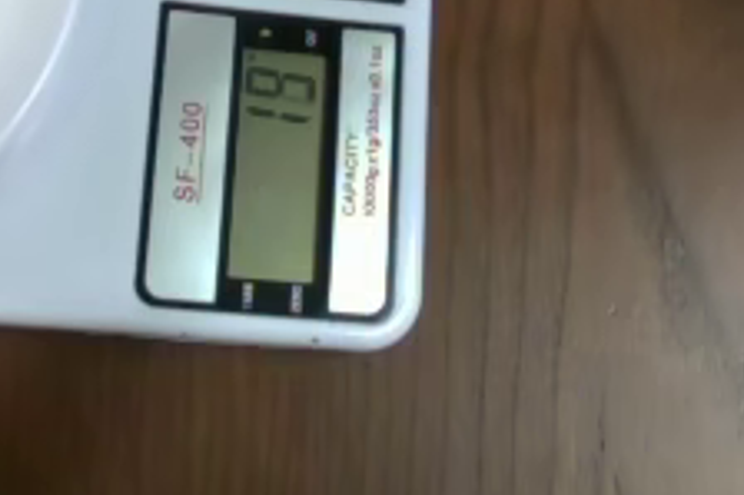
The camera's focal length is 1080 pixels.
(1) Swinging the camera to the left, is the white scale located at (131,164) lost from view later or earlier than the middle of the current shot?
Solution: later
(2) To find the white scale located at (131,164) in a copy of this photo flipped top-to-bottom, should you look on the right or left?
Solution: left
